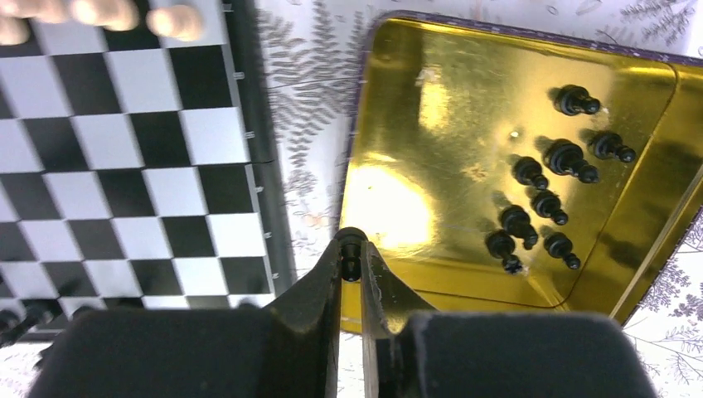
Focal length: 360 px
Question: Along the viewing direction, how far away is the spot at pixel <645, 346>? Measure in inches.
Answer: 10.9in

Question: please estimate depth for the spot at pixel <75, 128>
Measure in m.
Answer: 0.202m

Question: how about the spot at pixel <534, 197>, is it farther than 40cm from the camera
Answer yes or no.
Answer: no

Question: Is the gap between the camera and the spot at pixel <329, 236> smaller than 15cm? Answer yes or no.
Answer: no

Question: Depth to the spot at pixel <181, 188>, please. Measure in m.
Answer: 0.216m

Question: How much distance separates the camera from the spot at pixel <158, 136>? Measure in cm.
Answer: 20.3cm

